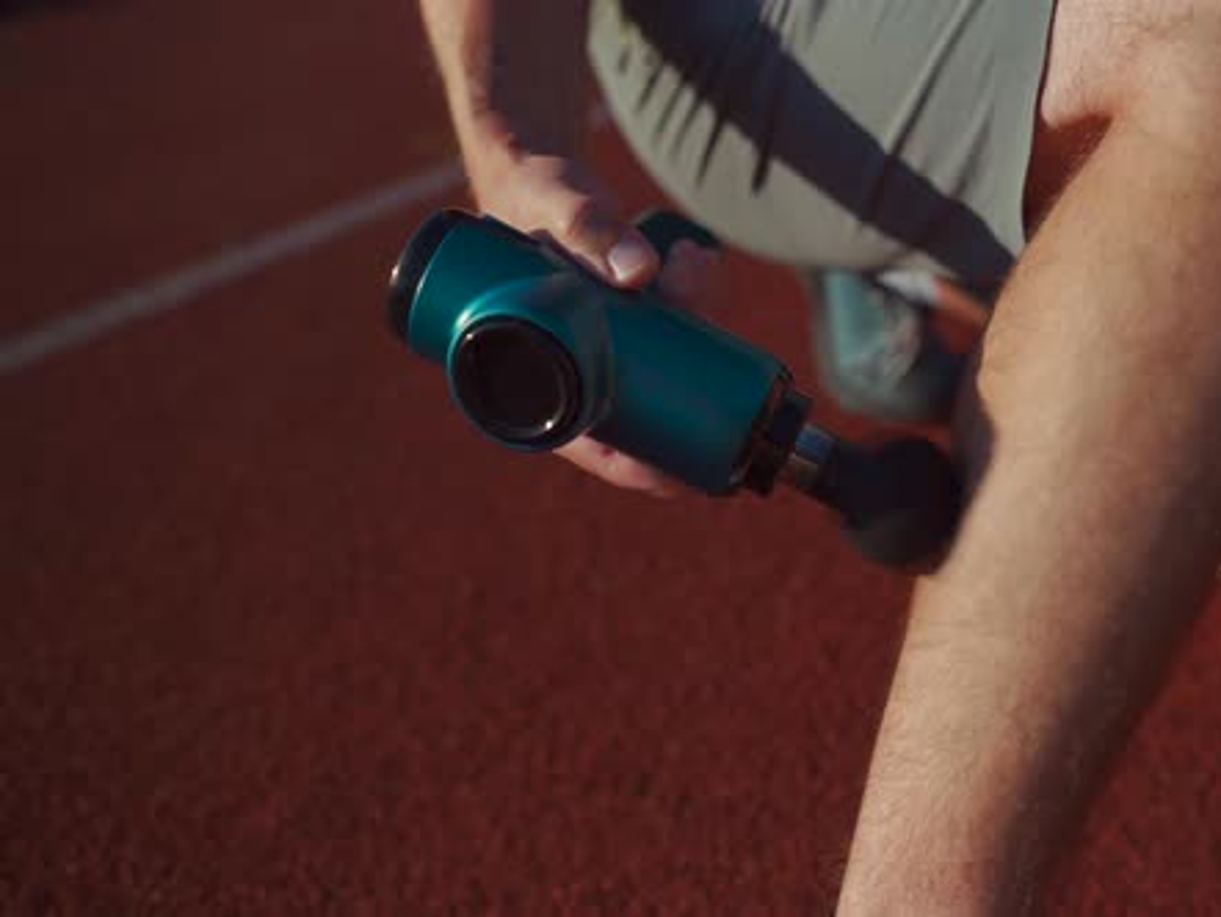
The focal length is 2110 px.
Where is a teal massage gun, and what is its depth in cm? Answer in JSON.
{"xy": [647, 382], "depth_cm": 73.1}
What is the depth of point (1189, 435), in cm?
68.0
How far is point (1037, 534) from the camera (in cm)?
68.3
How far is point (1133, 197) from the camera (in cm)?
70.0
